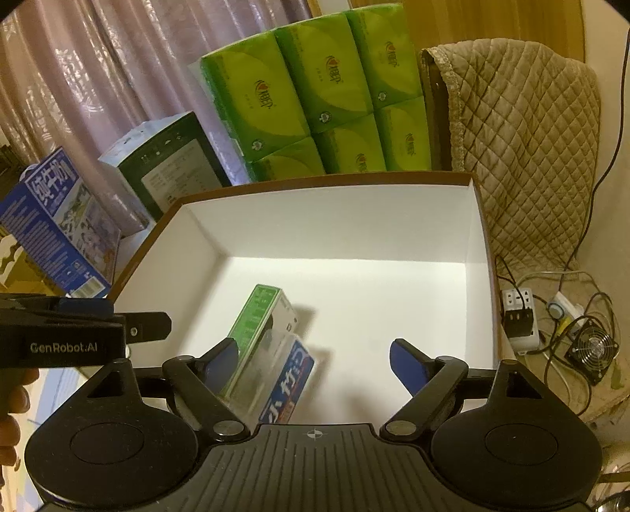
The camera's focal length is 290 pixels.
Is the spot at pixel 556,310 further away from the camera than the spot at pixel 365,502?
yes
I'd like the distance from the camera to the spot at pixel 516,169. In millimetres, please.
421 mm
How much distance separates the camera from the spot at pixel 373,219 (millimetres)?
285 mm
Is the spot at pixel 188,75 more remote from the camera than the spot at pixel 199,275?
yes
Please determine how far apart the spot at pixel 373,219 and the spot at pixel 516,169 are. In millimetres, please.
363 mm
Estimate the distance between the camera and the spot at pixel 336,53. In millimetres, please.
251 mm
For the log: distance between the spot at pixel 556,310 and the spot at pixel 188,75 (millimetres)?
1498 mm
